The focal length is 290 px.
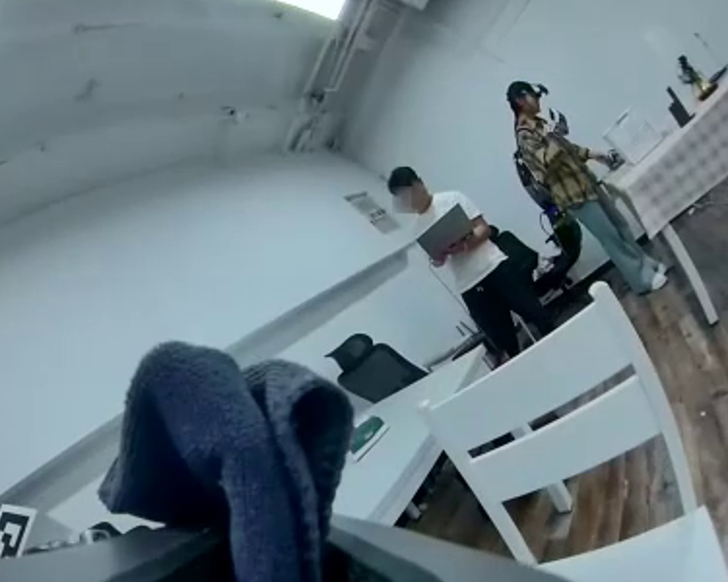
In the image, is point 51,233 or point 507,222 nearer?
point 51,233

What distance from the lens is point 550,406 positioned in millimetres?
391

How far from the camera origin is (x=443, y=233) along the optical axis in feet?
5.372

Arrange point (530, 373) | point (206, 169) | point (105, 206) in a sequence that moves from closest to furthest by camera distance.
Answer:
point (530, 373), point (105, 206), point (206, 169)

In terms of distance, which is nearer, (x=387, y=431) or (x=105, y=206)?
(x=387, y=431)

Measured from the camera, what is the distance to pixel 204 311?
4.680ft

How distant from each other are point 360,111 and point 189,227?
2.468 metres

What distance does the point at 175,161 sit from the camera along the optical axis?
200.3 cm

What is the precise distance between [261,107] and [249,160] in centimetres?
46.9

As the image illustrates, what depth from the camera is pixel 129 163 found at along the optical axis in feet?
5.470

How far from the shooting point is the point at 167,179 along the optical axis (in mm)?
1918

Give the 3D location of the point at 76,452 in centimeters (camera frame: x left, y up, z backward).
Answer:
(121.5, -63.4, -73.8)

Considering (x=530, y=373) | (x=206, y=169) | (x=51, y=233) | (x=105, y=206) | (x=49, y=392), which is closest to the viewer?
(x=530, y=373)

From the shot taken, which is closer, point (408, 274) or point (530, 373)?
point (530, 373)

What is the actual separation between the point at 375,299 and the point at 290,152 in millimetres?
1825

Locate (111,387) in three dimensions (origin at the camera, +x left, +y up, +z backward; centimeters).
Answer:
(110.3, -37.2, -94.1)

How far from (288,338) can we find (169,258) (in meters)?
0.866

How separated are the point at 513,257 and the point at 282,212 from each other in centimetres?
204.4

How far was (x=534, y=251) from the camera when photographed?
2778mm

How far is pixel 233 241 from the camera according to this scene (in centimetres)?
184.1

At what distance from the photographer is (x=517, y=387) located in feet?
1.355

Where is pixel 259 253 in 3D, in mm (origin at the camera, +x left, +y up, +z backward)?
(673, 269, -1888)

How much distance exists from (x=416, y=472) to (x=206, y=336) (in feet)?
4.012
